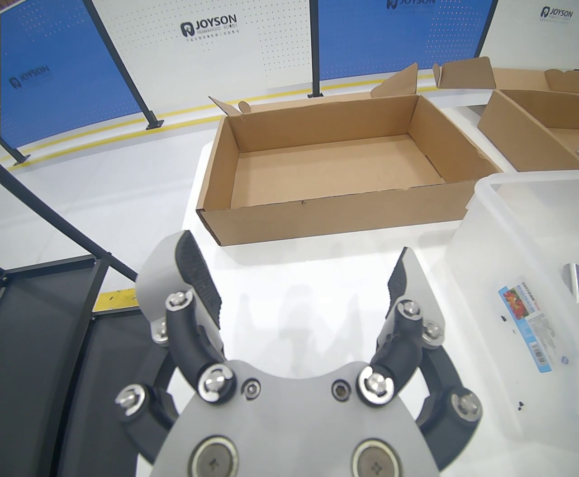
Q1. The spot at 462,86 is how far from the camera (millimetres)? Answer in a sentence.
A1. From where the picture was taken, the spot at 462,86 is about 406 mm away.

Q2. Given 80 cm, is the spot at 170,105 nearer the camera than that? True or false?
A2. False.

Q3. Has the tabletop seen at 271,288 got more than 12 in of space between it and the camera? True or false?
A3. False.

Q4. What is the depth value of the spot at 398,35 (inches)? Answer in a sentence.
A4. Relative to the camera, the spot at 398,35 sits at a depth of 60.6 in.

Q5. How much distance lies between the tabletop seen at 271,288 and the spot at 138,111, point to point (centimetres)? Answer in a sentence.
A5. The straight-line distance between the tabletop seen at 271,288 and the spot at 138,111 is 202.3 cm.

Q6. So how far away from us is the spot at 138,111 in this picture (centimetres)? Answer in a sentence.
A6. From where the picture was taken, the spot at 138,111 is about 157.2 cm away.

